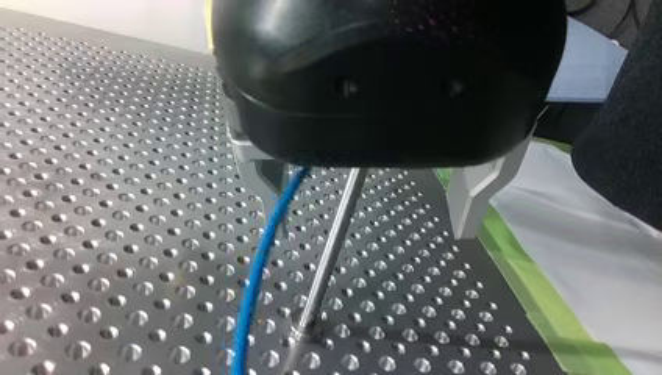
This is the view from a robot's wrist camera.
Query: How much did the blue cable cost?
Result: I can't tell the cable's price from a photo.
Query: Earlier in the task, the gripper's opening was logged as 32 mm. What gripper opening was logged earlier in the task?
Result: The gripper opening was logged as 32 mm.
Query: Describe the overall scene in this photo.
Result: A dark, rounded gripper body with pale fingers on either side hangs over a metal surface covered in rows of holes. A blue cable and a slim metal rod extend below it, and green tape runs along the right side next to a white area.
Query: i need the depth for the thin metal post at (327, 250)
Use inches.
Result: 8.5
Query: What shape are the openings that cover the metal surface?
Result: The openings in the metal surface are round.
